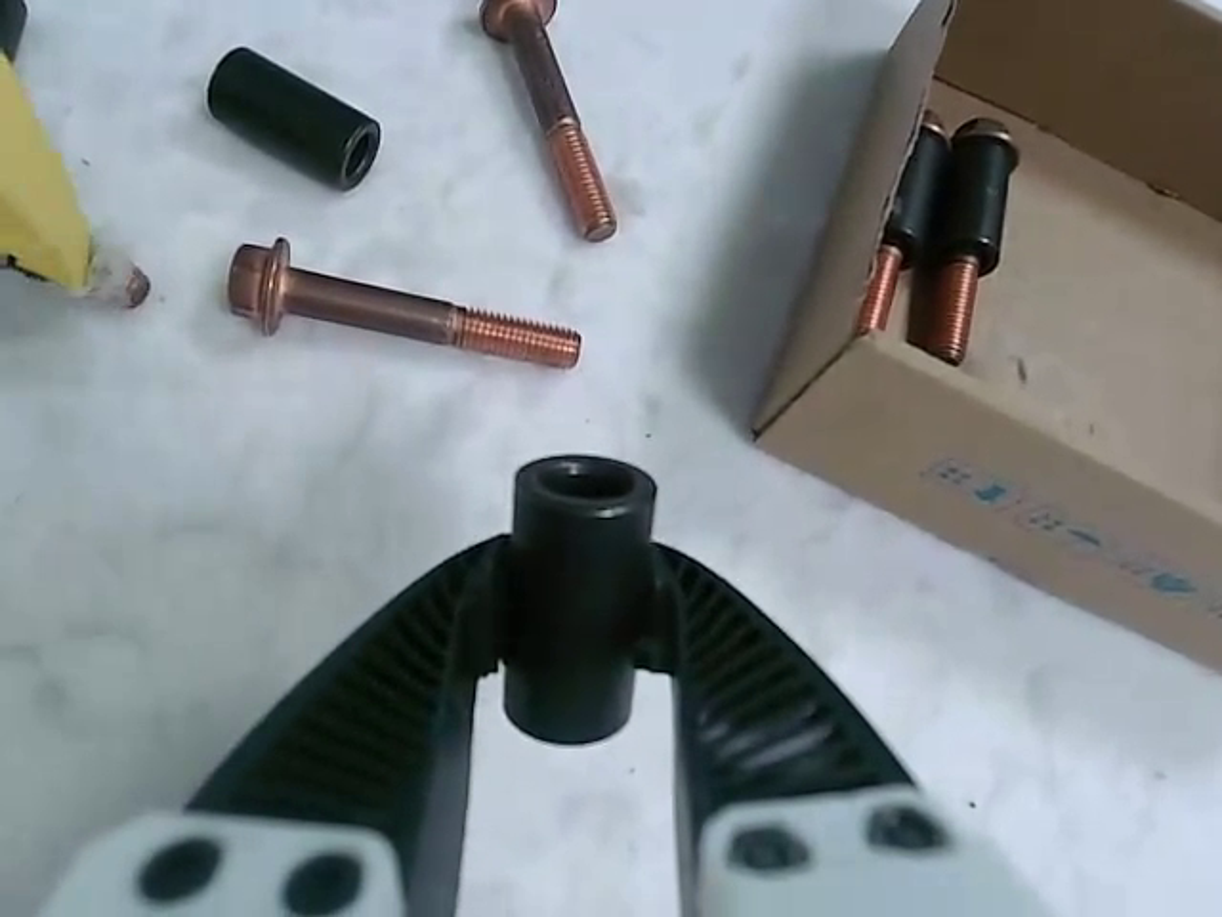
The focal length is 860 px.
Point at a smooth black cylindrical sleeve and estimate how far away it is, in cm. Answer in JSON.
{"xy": [264, 104], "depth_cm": 18.8}
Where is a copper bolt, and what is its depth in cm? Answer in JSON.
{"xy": [270, 287], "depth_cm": 17.0}
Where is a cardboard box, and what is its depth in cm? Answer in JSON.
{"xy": [1062, 457], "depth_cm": 15.7}
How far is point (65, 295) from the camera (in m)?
0.176
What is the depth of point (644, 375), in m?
0.197
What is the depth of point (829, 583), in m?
0.187
